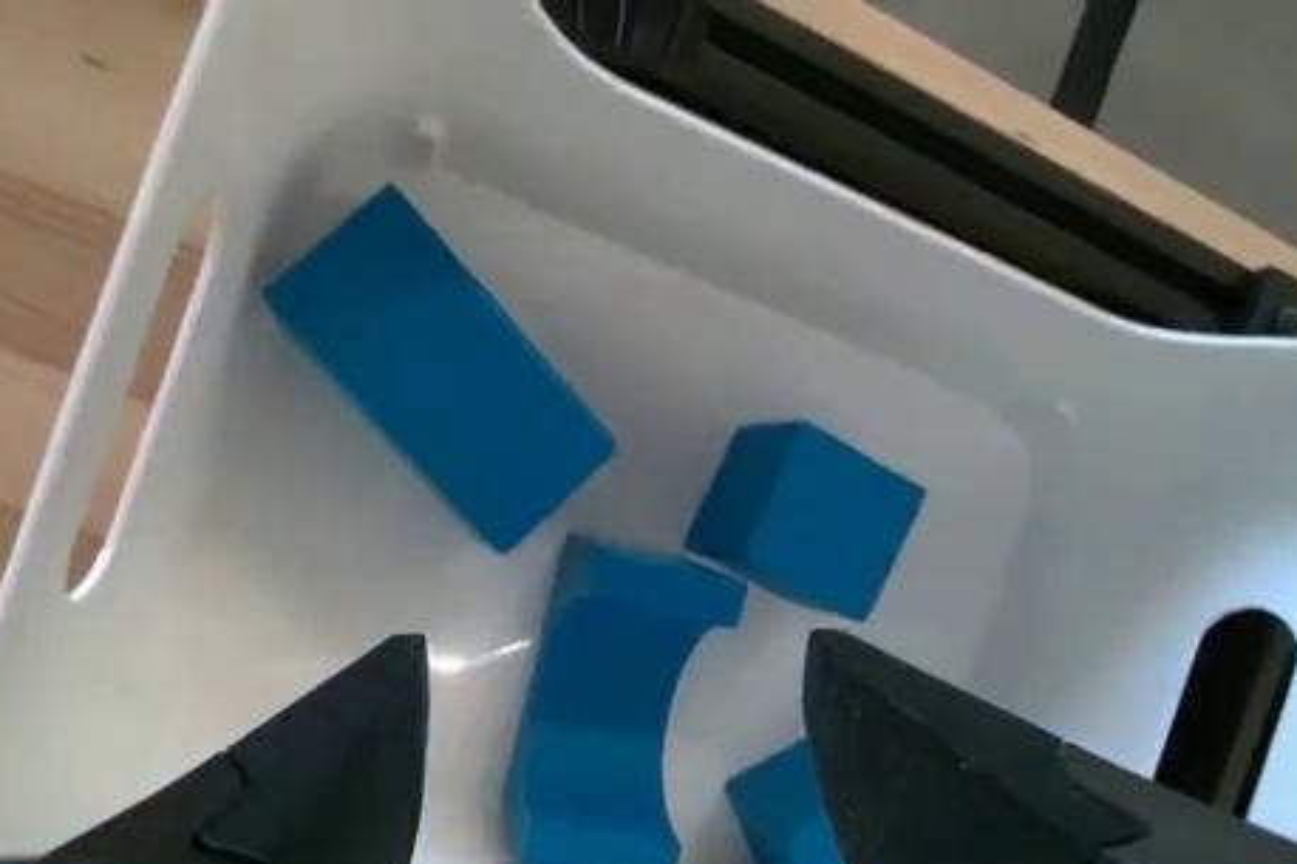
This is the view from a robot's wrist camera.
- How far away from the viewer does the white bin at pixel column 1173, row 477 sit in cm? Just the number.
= 18.3
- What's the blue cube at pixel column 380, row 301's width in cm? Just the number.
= 2.9
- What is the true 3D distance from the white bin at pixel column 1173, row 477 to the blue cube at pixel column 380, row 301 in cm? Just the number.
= 15.9
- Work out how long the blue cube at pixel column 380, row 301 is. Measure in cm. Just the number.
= 6.0
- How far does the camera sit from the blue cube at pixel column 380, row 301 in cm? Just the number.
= 15.5
